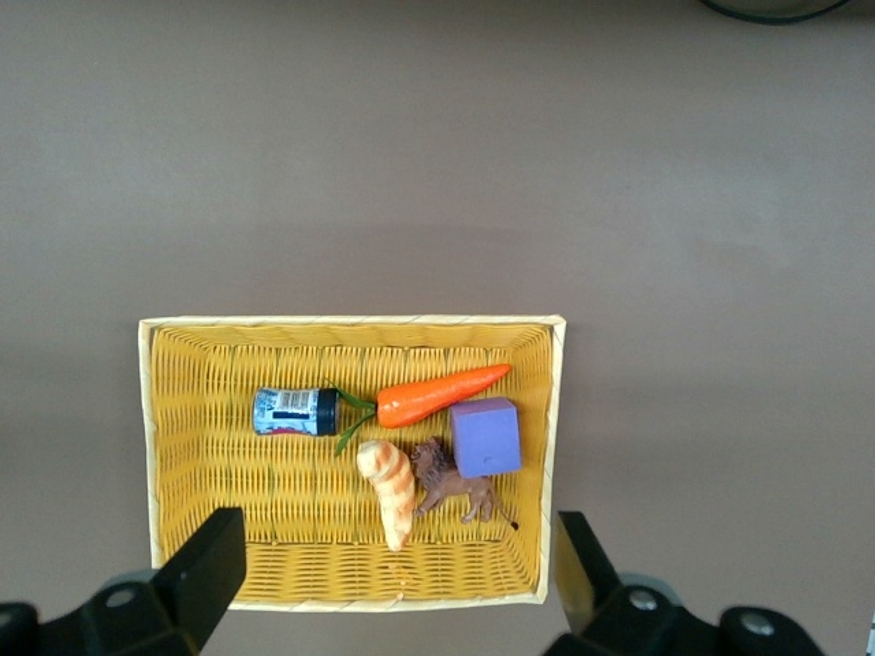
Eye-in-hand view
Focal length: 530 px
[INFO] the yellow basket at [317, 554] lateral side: left
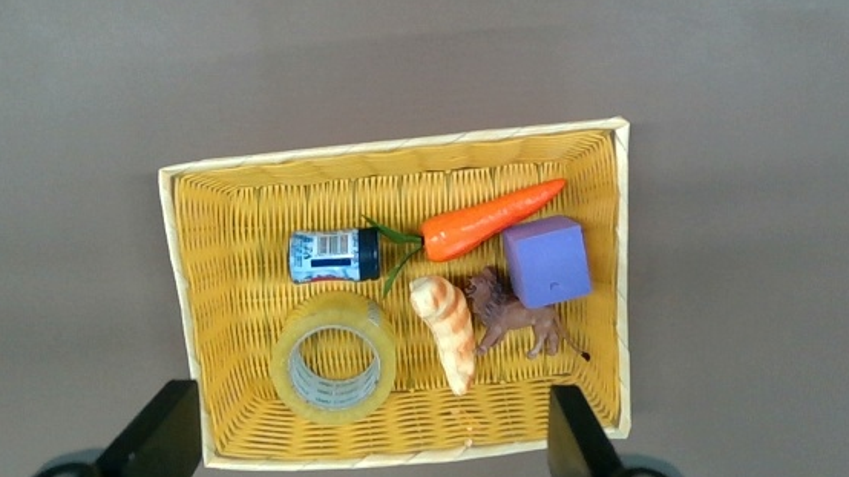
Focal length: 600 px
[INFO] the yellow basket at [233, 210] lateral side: left
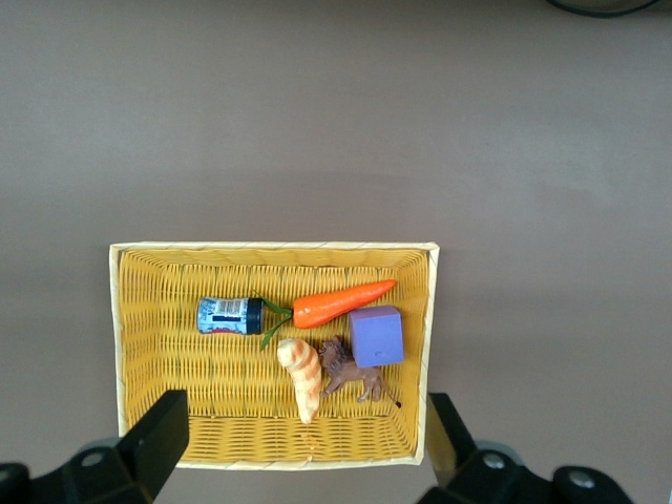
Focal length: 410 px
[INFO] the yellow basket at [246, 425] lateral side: left
